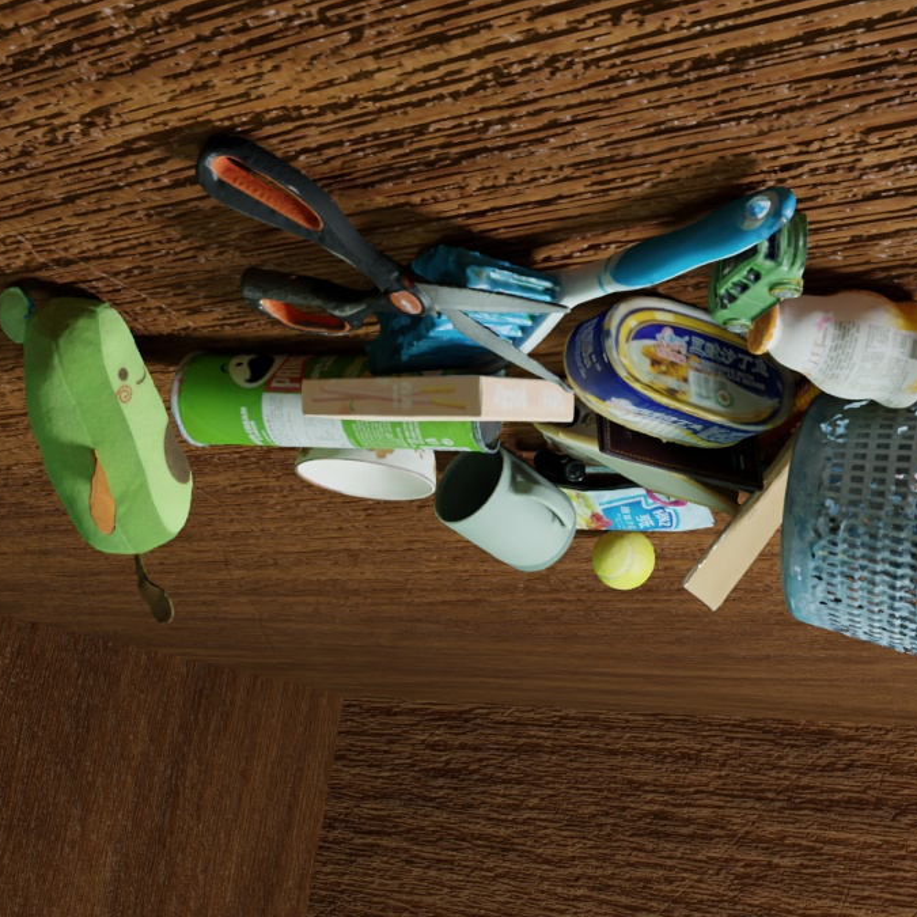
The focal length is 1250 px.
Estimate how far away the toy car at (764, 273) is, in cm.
66.5
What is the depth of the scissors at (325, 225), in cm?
66.5
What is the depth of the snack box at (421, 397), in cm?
77.6
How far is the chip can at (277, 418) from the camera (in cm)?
90.4
